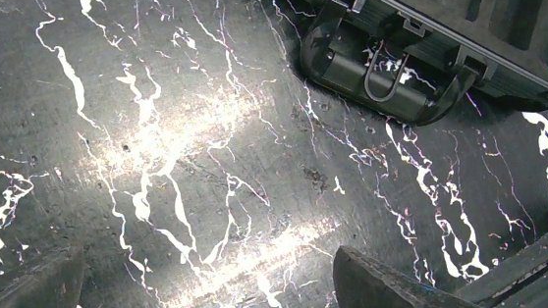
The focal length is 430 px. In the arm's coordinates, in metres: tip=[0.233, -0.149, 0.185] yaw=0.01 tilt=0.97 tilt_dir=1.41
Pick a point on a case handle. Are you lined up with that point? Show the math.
Case handle: at (393, 72)
Spot straight below the gripper: (154, 243)
Error right in the image ~ 0.202 m
Error up in the image ~ 0.147 m
Image right, in the arm's axes = (cos(yaw), sin(yaw)) = (cos(0.01), sin(0.01)) = (1.000, 0.010)
Image up, in the arm's axes = (-sin(yaw), cos(yaw)) = (-0.010, 1.000)
Move = error right * image right + error up * image up = 0.202 * (1.000, 0.010) + 0.147 * (-0.010, 1.000) = (0.201, 0.149) m
Target = tip + move = (0.233, -0.149) + (0.201, 0.149) = (0.434, 0.000) m
Distance to move = sqrt(0.201**2 + 0.149**2) = 0.250 m
Lined up (within 0.02 m)? 0.250 >= 0.02, so no
